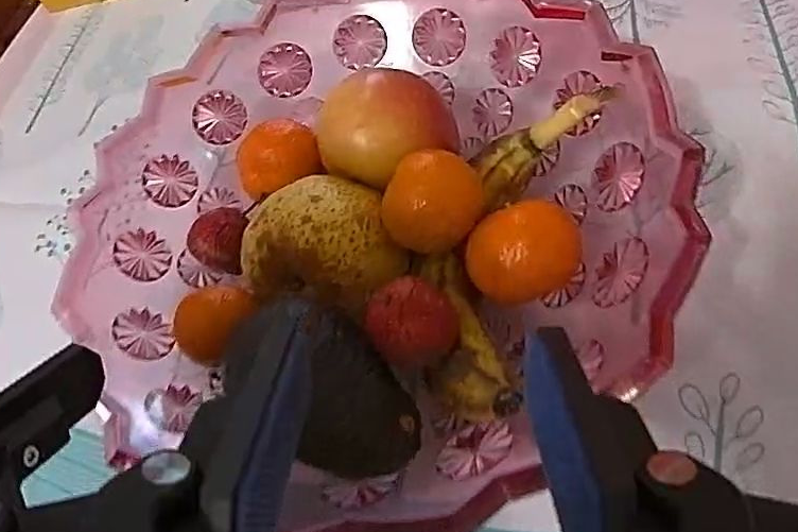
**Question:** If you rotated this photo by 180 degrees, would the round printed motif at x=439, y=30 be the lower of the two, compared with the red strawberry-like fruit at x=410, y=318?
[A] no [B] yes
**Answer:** [B] yes

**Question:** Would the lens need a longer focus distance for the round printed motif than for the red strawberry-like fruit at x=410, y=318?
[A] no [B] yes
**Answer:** [B] yes

